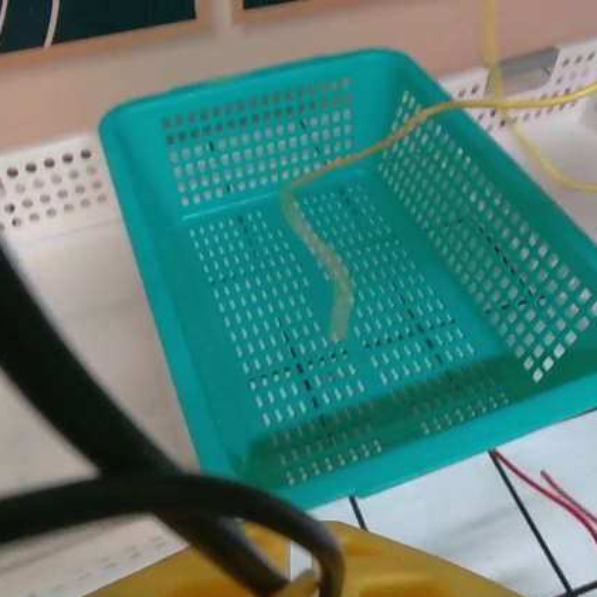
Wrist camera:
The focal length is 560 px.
Looking at the teal basket, how wide is it? Answer in a sentence.
=> My estimate is 26.0 centimeters.
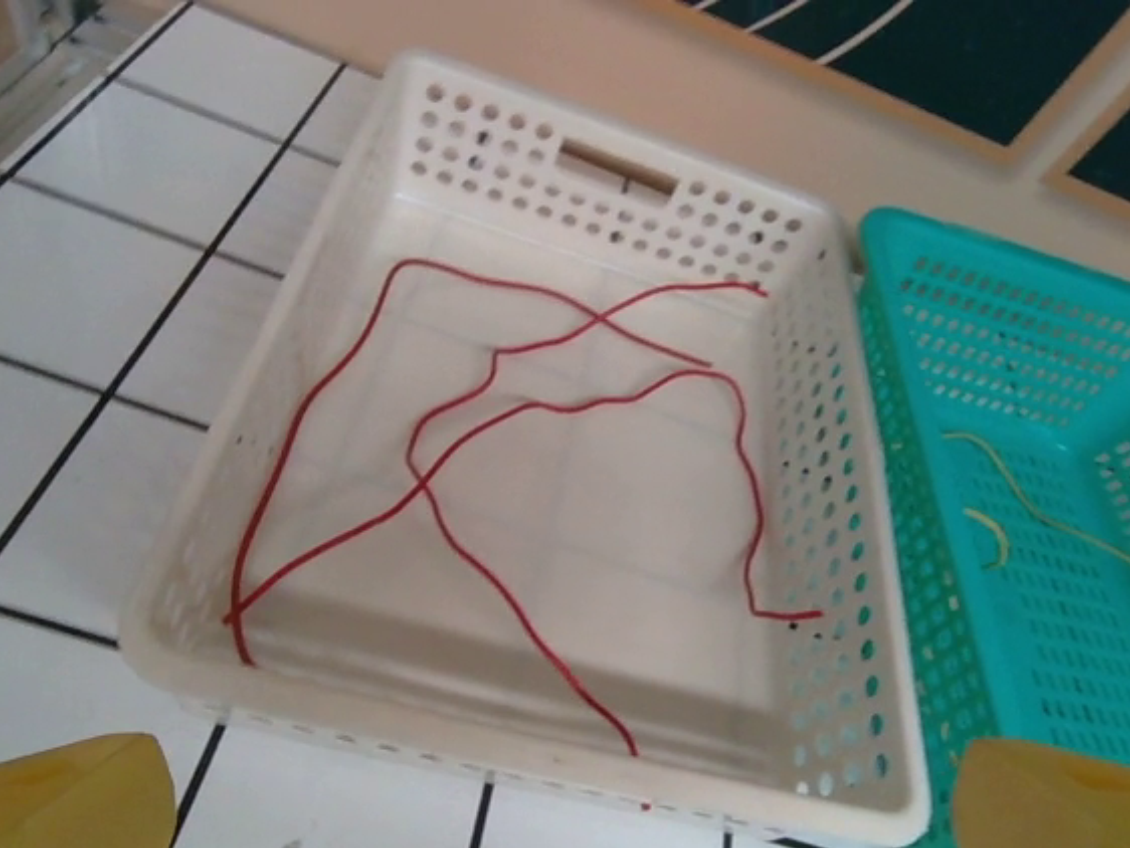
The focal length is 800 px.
Looking at the white basket near 610,517, how wide is it? Answer in a sentence.
=> My estimate is 25.2 centimeters.
